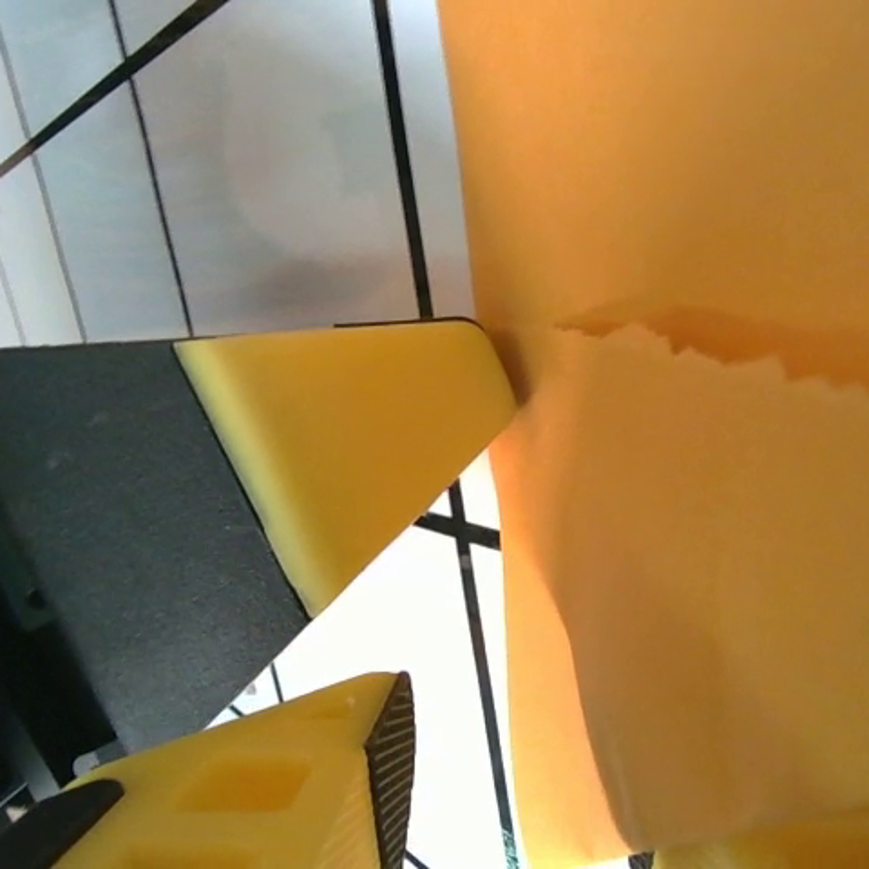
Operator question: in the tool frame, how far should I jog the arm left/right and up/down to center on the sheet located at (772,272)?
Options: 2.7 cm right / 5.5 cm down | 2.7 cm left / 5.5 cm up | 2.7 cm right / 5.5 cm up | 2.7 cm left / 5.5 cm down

2.7 cm right / 5.5 cm up

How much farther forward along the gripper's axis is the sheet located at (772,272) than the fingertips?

0.7 cm

